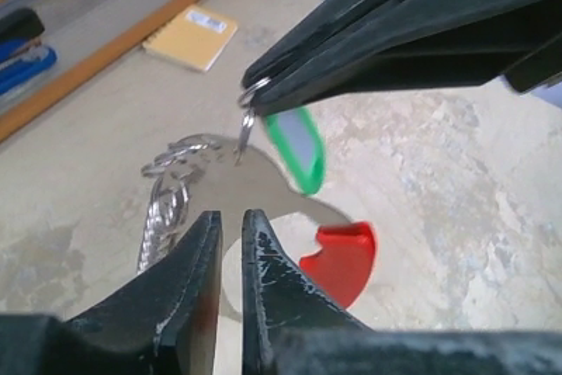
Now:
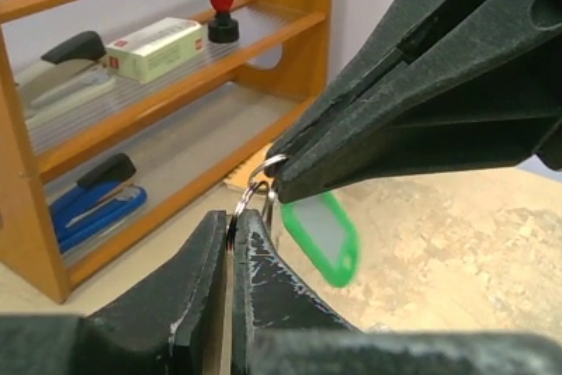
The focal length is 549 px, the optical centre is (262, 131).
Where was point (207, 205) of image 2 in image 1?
[125, 72]
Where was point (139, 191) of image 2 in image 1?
[48, 52]
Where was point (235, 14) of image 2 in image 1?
out of view
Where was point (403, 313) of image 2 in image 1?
[323, 191]
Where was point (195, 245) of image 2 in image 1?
on the gripper
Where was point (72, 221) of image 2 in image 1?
out of view
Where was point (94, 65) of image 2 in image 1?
out of view
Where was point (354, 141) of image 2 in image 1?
moved
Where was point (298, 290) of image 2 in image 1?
on the gripper
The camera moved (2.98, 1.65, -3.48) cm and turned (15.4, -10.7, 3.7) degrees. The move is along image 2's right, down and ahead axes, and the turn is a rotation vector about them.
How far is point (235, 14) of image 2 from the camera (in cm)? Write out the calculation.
In image 1: out of view, so can't triangulate
Depth ≈ 79.4 cm
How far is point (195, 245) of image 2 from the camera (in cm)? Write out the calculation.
In image 1: it moves with the camera, so can't triangulate
Depth ≈ 11.4 cm
